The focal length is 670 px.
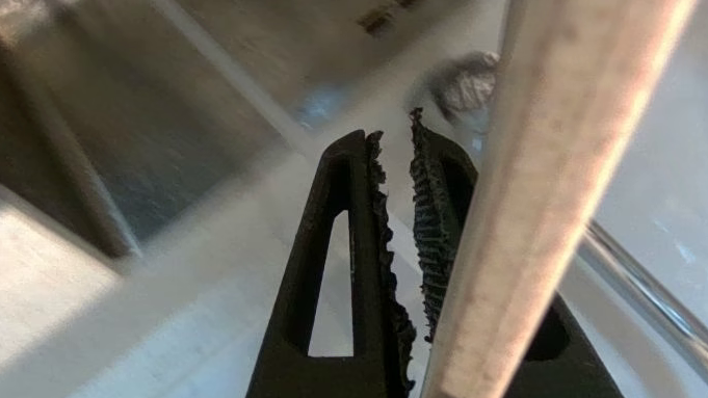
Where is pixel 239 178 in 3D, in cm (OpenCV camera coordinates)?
(-7.8, -1.4, 44.5)

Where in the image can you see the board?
(600, 8)

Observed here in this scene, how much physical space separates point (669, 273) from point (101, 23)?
0.46m

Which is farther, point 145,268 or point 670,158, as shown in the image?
point 670,158

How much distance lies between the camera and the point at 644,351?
1.568 feet

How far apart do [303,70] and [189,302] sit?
19.1 cm

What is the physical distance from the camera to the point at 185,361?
1.626ft

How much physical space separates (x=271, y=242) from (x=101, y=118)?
0.15 metres

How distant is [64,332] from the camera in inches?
16.12

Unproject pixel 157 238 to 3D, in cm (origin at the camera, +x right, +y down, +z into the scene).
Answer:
(-12.9, 2.6, 43.1)

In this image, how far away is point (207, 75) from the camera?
0.47 metres

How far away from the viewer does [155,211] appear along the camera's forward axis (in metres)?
0.44

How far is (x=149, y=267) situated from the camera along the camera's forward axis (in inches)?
16.72

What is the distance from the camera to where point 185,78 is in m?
0.47

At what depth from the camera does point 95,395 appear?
1.585 feet

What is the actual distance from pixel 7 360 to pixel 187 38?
24.5cm
